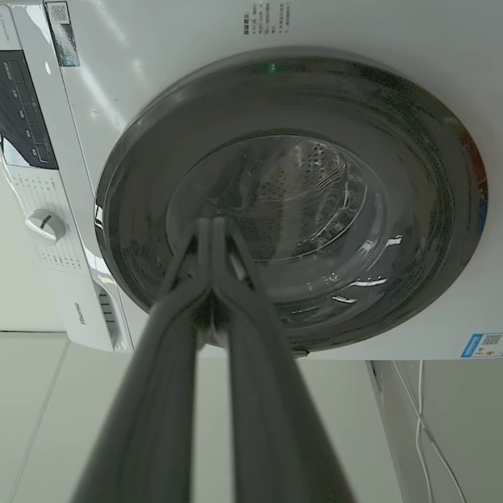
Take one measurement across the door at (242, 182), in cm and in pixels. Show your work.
Real size ≈ 45.3 cm
Edge pixels: (113, 147), (475, 246)
Size in pixels = √((475 − 113)² + (246 − 147)²) = 375 px
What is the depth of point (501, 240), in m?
0.538
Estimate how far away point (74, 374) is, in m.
1.479
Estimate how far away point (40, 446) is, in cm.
125.6
